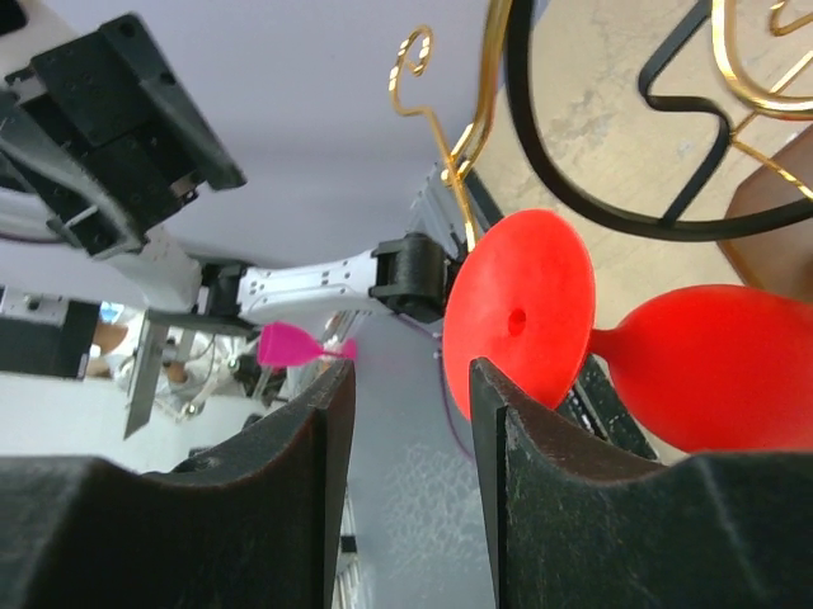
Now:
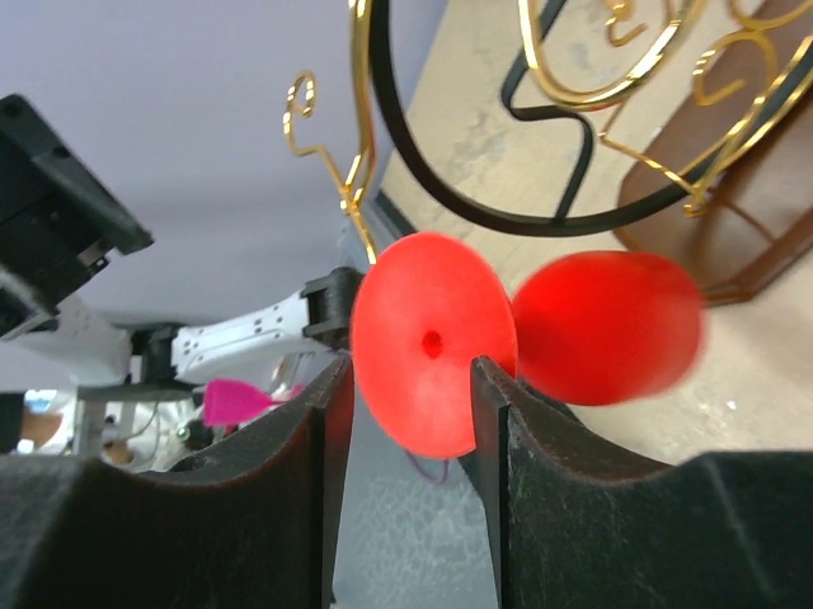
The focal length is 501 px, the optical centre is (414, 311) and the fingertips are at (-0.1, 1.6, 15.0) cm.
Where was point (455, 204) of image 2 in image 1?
[558, 191]
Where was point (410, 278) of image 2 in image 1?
[511, 258]
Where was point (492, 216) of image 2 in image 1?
[597, 207]
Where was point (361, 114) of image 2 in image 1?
[483, 83]
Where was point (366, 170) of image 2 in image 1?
[477, 142]
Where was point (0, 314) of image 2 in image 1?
[95, 233]
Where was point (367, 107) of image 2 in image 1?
[492, 77]
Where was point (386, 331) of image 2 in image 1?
[478, 304]
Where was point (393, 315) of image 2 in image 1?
[487, 289]
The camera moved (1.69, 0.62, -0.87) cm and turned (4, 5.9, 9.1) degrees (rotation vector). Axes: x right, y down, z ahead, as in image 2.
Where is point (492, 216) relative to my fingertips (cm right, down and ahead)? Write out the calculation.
Same point in image 1: (597, 207)
Lens distortion: small
With the camera's turn undone = (597, 207) rotated by (-4, -5.9, -9.1) degrees = (524, 223)
Shift in x = 524 - 492 = 32 px
Pixels from centre = 524 - 414 = 110 px
Depth = (focal length · move right - pixels from centre · move ahead) / shift = (501 · 1.69 - 110 · (-0.87)) / 32 = (846.69 - (-95.7)) / 32 = 942.39 / 32 = 29.4 cm
Right of the camera = (x - centre x) · depth / focal length = (492 - 414) · 29.4 / 501 = 4.6 cm
Down from the camera = (y - centre y) · depth / focal length = (216 - 311) · 29.4 / 501 = -5.6 cm
Offset = (right, down, depth) - fingertips = (4.6, -5.6, 29.4) - (-0.1, 1.6, 15.0) = (4.7, -7.2, 14.4) cm
Between the fingers? no
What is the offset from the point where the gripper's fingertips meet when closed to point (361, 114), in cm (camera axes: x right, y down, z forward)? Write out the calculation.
Same point in image 1: (483, 83)
Lens distortion: small
With the camera's turn undone = (483, 83) rotated by (-4, -5.9, -9.1) degrees = (397, 121)
Shift in x = 397 - 361 = 36 px
Pixels from centre = 397 - 414 = -17 px
Depth = (focal length · move right - pixels from centre · move ahead) / shift = (501 · 1.69 - (-17) · (-0.87)) / 36 = (846.69 - 14.79) / 36 = 831.9 / 36 = 23.1 cm
Right of the camera = (x - centre x) · depth / focal length = (361 - 414) · 23.1 / 501 = -2.4 cm
Down from the camera = (y - centre y) · depth / focal length = (114 - 311) · 23.1 / 501 = -9.1 cm
Offset = (right, down, depth) - fingertips = (-2.4, -9.1, 23.1) - (-0.1, 1.6, 15.0) = (-2.3, -10.7, 8.1) cm
Between the fingers? no
